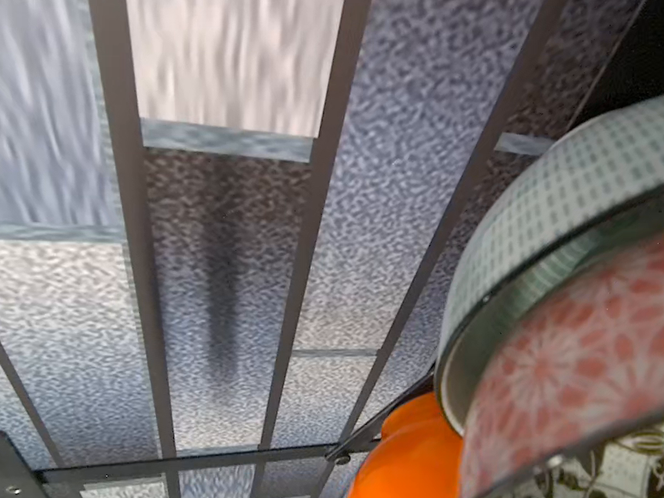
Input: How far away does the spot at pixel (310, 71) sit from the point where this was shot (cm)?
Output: 24.1
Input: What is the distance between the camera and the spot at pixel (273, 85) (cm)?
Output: 24.4
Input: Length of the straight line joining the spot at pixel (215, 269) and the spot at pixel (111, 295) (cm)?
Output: 6.7
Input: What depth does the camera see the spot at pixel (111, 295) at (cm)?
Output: 33.3
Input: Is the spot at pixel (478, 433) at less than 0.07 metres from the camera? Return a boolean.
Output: False
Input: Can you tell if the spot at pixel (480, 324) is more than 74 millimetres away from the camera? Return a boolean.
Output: True
